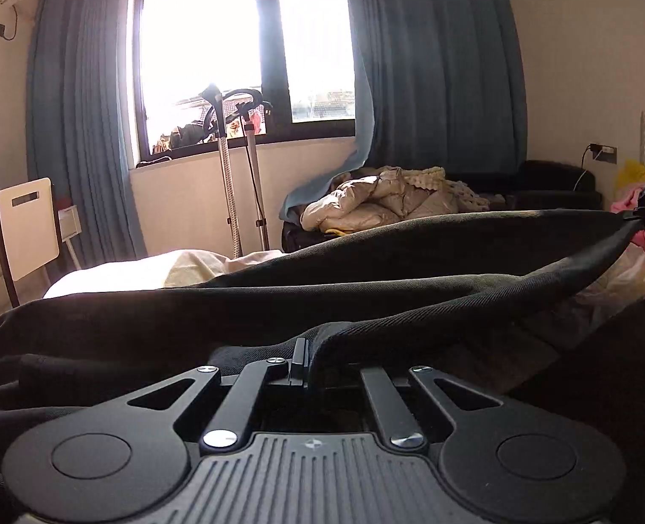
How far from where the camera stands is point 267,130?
1.631 meters

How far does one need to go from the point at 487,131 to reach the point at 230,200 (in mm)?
1545

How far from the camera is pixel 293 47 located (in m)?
1.509

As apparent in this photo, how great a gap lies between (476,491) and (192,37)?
2.098 metres

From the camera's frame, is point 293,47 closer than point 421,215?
No

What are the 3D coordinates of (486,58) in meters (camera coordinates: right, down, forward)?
(1.015, -1.255, 1.468)

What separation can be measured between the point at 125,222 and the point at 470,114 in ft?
6.682

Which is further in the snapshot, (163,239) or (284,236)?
(163,239)

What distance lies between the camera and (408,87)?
1.471 m

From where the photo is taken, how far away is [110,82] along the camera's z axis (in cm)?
119.4

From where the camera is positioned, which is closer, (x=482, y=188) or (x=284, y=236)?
(x=284, y=236)

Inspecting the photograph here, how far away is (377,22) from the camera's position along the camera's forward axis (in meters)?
1.310

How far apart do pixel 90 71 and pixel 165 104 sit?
53.5cm

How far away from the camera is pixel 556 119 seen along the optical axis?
1.360m

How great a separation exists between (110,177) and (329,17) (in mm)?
1525

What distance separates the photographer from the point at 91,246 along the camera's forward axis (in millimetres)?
1443

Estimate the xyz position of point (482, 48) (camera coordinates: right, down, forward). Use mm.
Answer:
(987, -1314, 1441)

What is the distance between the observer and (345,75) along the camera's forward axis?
1589mm

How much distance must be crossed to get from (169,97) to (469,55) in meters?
1.800

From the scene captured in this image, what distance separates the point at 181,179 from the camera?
5.012ft

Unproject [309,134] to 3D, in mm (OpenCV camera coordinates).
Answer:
(-65, -697, 1645)
